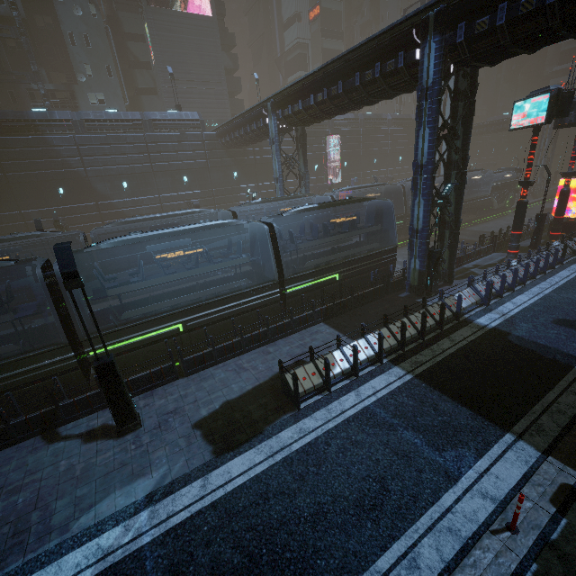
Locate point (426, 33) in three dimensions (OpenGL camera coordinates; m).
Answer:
(5.57, 10.25, -11.61)

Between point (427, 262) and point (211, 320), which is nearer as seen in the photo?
point (211, 320)

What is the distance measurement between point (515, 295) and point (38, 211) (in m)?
37.4

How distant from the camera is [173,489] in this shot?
692 cm

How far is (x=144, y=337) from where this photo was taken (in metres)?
11.2

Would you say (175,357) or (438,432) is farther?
(175,357)

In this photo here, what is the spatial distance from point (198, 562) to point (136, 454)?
3473mm

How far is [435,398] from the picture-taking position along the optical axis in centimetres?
876

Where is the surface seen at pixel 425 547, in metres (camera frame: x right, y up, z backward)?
(2.58, -4.88, -5.41)

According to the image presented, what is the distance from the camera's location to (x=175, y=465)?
7.49m

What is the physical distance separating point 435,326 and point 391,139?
4415cm

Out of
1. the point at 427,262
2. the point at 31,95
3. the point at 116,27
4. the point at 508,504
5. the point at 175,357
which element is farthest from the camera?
the point at 116,27

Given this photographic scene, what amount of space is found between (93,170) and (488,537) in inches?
1410

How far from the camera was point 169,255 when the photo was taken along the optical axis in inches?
433

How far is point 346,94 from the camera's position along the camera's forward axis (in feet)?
52.7

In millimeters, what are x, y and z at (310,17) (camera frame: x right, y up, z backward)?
(4094, 50210, -53469)

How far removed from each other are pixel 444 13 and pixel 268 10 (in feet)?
220

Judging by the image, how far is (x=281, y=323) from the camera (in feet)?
41.3

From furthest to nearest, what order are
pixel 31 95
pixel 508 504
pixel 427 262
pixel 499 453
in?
pixel 31 95 → pixel 427 262 → pixel 499 453 → pixel 508 504

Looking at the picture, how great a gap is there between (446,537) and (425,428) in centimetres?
257

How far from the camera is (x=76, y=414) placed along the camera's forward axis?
30.5 feet

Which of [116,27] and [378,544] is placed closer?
[378,544]

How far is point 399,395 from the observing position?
9.00 metres
